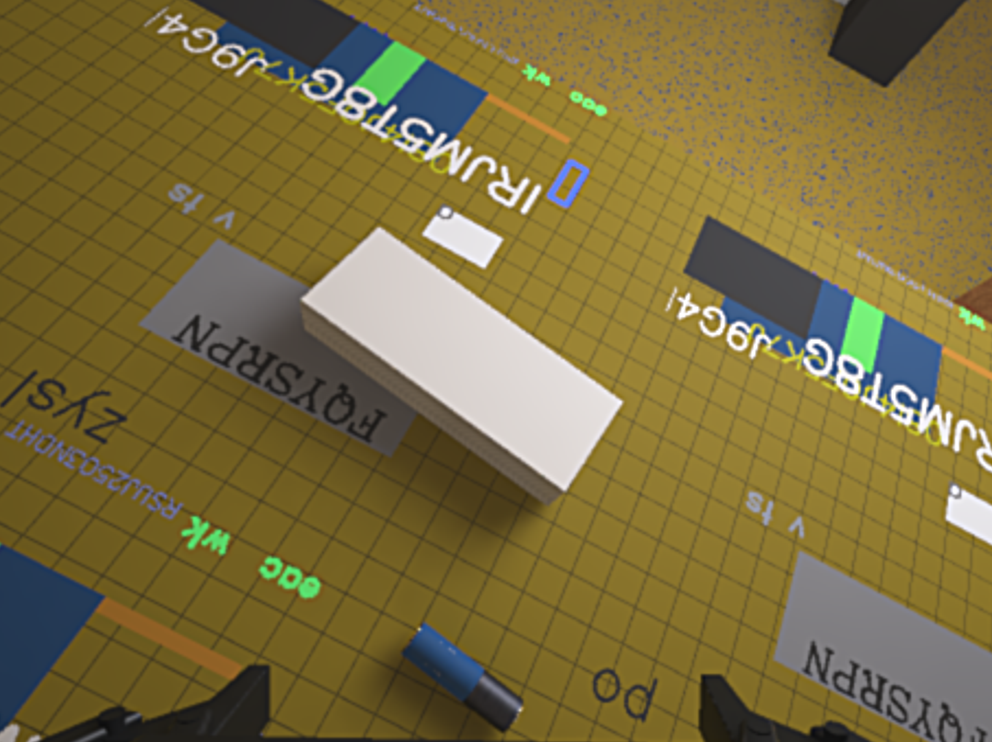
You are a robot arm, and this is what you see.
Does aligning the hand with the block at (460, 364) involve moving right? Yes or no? no
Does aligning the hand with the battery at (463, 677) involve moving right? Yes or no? no
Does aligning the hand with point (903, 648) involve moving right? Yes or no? yes
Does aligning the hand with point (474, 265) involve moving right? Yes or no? no
